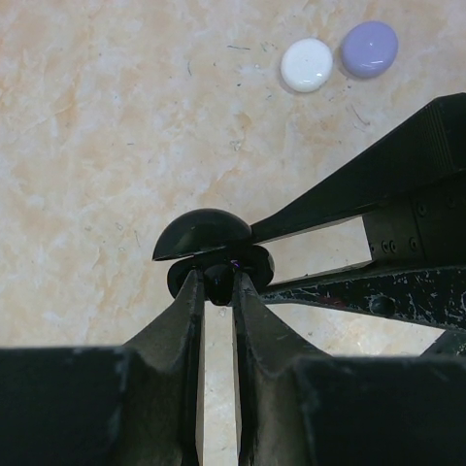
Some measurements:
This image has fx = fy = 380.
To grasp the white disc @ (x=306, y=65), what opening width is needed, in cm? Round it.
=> 5
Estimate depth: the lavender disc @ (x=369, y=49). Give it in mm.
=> 343
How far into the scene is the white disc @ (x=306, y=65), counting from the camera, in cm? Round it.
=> 36
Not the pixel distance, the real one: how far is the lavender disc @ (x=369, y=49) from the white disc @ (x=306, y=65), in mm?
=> 57
